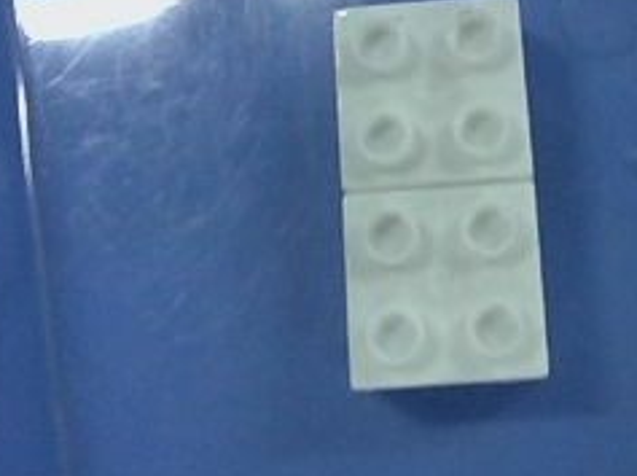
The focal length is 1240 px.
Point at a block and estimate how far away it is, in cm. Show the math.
Position in the image: (442, 262)
Edges: (438, 188), (450, 382)
Span in pixels = sqrt((450 - 438)^2 + (382 - 188)^2) = 194 px
Actual span: about 3.1 cm
Depth = focal length * actual span / span in pixels = 1240 * 3.1 / 194 = 19.8 cm
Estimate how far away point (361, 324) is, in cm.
20.1
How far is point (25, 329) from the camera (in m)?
0.22
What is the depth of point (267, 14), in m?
0.23
